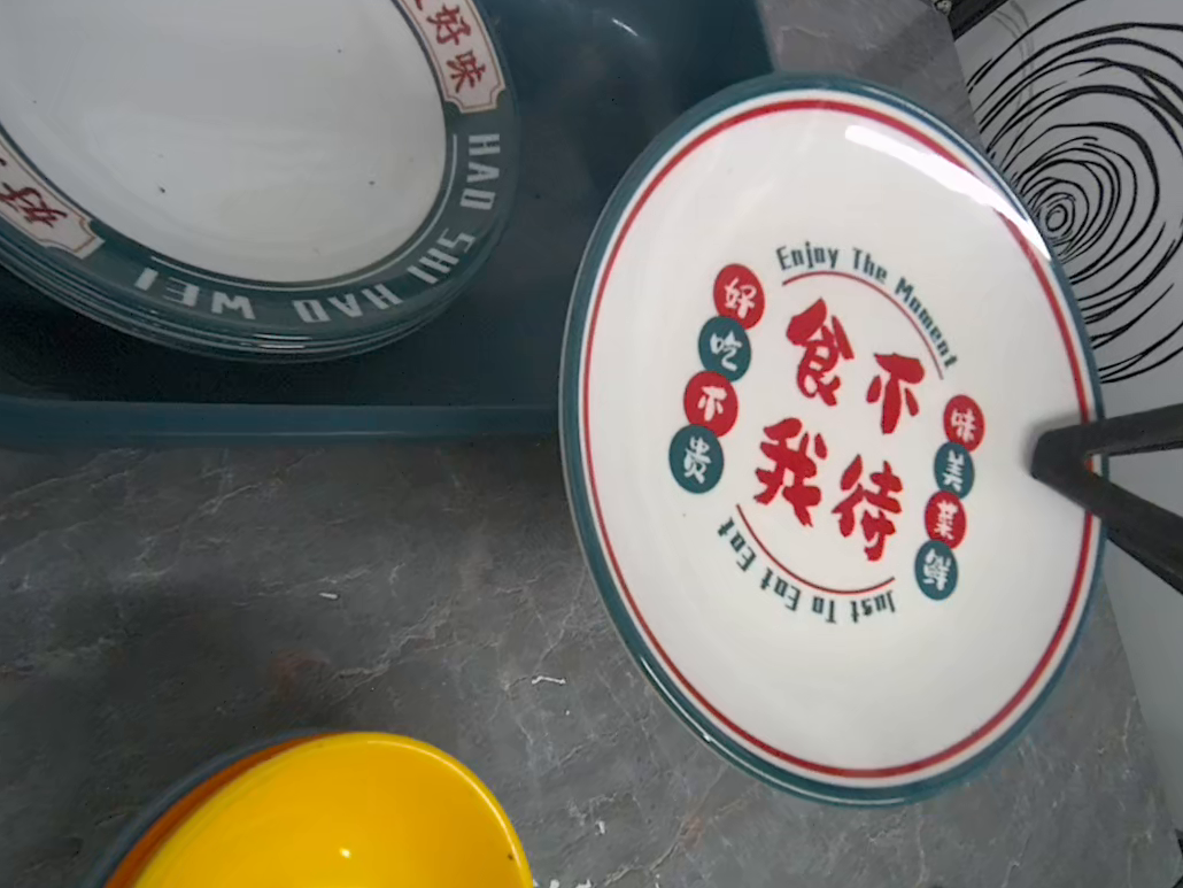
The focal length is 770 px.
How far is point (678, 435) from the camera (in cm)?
21.7
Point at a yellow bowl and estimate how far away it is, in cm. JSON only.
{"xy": [353, 821], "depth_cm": 20.4}
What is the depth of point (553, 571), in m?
0.322
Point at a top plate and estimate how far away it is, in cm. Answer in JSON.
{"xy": [827, 352], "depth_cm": 24.3}
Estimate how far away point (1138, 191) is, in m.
0.649
